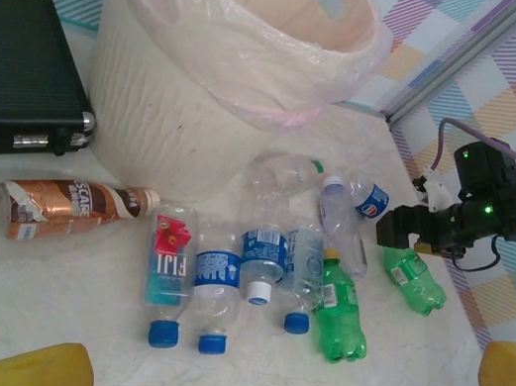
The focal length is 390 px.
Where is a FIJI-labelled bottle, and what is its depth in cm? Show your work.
Pixel: (173, 236)
Opposite edges: (162, 346), (178, 205)
Size in the image = √((178 - 162)² + (346 - 205)²) = 142 px
True size ≈ 16.4 cm
Distance = focal length · true size / size in the image = 390 · 16.4 / 142 = 45.0 cm
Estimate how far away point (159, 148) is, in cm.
42.2
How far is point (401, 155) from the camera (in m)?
0.98
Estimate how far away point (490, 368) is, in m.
0.09
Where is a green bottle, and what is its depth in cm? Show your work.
Pixel: (343, 341)
Opposite edges: (324, 251), (346, 358)
Size in the image = √((346 - 324)² + (358 - 251)²) = 109 px
True size ≈ 15.3 cm
Distance = focal length · true size / size in the image = 390 · 15.3 / 109 = 54.7 cm
